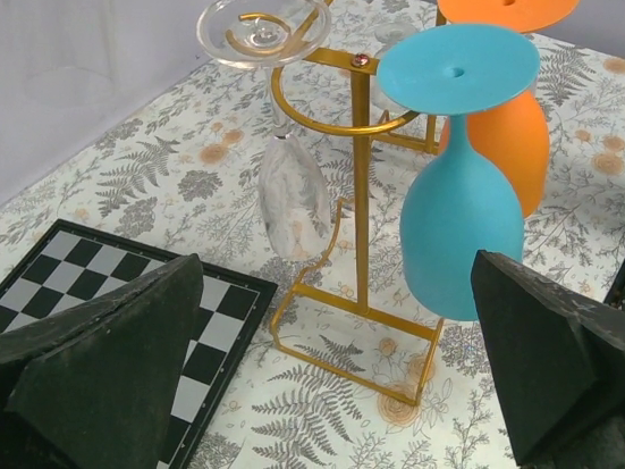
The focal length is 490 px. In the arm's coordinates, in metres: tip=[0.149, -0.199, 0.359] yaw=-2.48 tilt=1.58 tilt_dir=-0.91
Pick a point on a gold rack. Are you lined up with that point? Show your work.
Gold rack: pixel (359, 65)
Going straight down, the gripper lands: below the picture
Error right in the picture: about 0.008 m
Error up in the picture: about 0.128 m
Picture right, in the arm's axes = (cos(yaw), sin(yaw)) = (cos(-2.48), sin(-2.48)) = (-0.789, -0.614)
Picture up, in the arm's axes = (-sin(yaw), cos(yaw)) = (0.614, -0.789)
Move = error right * picture right + error up * picture up = 0.008 * (-0.789, -0.614) + 0.128 * (0.614, -0.789) = (0.072, -0.106) m
Target = tip + move = (0.149, -0.199) + (0.072, -0.106) = (0.221, -0.305) m
Length of the move = sqrt(0.072^2 + (-0.106)^2) = 0.128 m
Lined up (within 0.02 m)? 0.128 >= 0.02, so no
